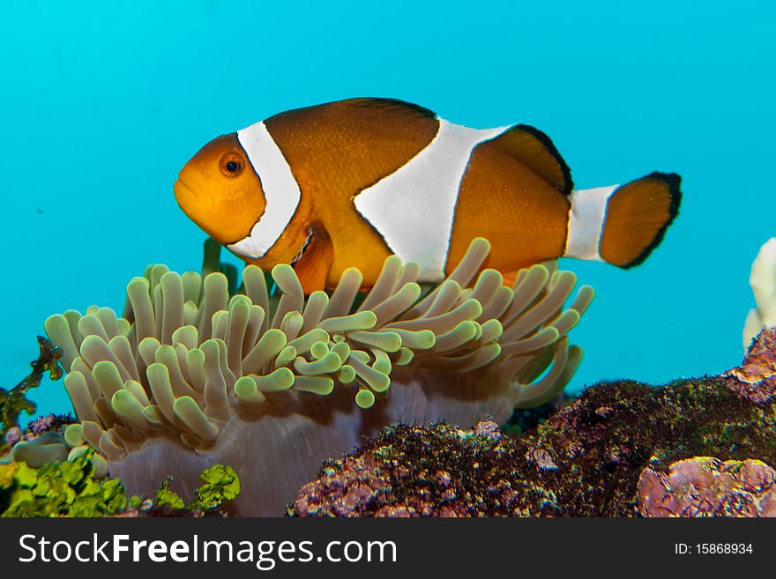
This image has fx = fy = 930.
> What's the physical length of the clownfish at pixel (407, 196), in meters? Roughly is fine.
around 0.08 m
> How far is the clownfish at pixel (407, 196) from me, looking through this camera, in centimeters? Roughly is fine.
around 15 cm
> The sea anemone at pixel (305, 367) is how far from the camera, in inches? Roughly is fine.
around 5 in
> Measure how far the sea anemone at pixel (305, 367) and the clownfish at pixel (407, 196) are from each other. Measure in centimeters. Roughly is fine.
around 3 cm
